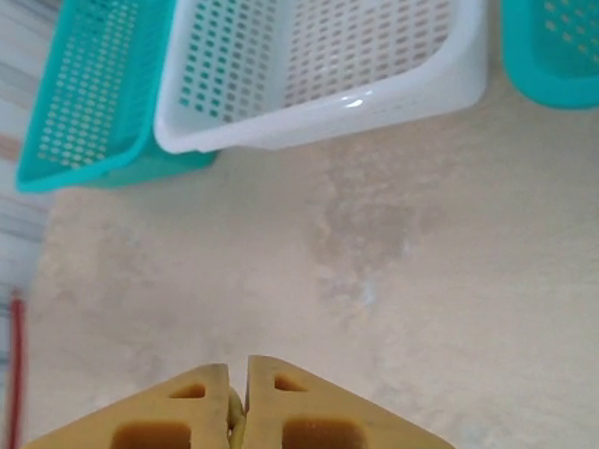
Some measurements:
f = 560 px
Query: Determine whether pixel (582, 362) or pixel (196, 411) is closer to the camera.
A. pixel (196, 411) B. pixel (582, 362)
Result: A
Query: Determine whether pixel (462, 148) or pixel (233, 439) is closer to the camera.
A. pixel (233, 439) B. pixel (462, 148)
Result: A
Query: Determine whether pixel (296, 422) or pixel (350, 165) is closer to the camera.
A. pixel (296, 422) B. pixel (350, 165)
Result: A
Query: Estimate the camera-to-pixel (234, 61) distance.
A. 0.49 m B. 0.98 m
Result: A
